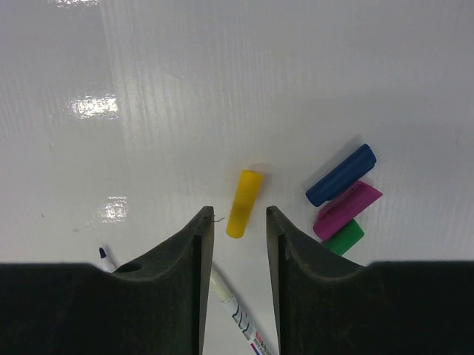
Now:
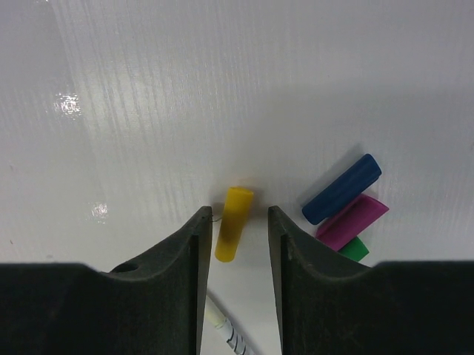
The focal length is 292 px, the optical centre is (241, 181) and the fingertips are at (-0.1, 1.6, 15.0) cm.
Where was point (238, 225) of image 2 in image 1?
[248, 203]
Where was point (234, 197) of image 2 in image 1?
[245, 178]
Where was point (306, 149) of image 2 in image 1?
[311, 139]
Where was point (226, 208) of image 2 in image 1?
[238, 187]
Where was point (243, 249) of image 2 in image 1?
[252, 226]
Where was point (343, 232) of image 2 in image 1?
[341, 215]
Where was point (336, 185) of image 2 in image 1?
[336, 171]
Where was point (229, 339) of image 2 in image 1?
[234, 313]
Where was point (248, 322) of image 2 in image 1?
[252, 300]
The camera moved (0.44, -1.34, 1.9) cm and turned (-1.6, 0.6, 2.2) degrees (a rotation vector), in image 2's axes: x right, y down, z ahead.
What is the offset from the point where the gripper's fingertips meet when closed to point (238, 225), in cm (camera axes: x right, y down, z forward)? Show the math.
Match in image 1: (248, 203)
Lens distortion: small
Corrected for the turn = (248, 203) rotated by (1.6, -0.6, -2.2) degrees = (246, 195)
Shift in y = 195 - 225 = -30 px
Pixels from centre = 195 - 181 = 14 px
Depth = (focal length * move down - pixels from centre * move ahead) / shift = (292 * (-1.34) - 14 * 1.9) / (-30) = (-391.28 - 26.6) / (-30) = -417.88 / (-30) = 13.9 cm
Right of the camera = (x - centre x) * depth / focal length = (238 - 241) * 13.9 / 292 = -0.1 cm
Down from the camera = (y - centre y) * depth / focal length = (225 - 181) * 13.9 / 292 = 2.1 cm
Offset = (right, down, depth) - fingertips = (-0.1, 2.1, 13.9) - (-0.1, 1.6, 15.0) = (0.0, 0.5, -1.1) cm
Between the fingers? yes
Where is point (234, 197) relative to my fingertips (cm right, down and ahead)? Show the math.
Match in image 1: (245, 178)
Lens distortion: small
Corrected for the turn = (245, 178) rotated by (1.6, -0.6, -2.2) degrees = (242, 170)
Shift in y = 170 - 197 = -27 px
Pixels from centre = 170 - 181 = -11 px
Depth = (focal length * move down - pixels from centre * move ahead) / shift = (292 * (-1.34) - (-11) * 1.9) / (-27) = (-391.28 - (-20.9)) / (-27) = -370.38 / (-27) = 13.7 cm
Right of the camera = (x - centre x) * depth / focal length = (234 - 241) * 13.7 / 292 = -0.3 cm
Down from the camera = (y - centre y) * depth / focal length = (197 - 181) * 13.7 / 292 = 0.8 cm
Offset = (right, down, depth) - fingertips = (-0.3, 0.8, 13.7) - (-0.1, 1.6, 15.0) = (-0.2, -0.8, -1.3) cm
Between the fingers? maybe
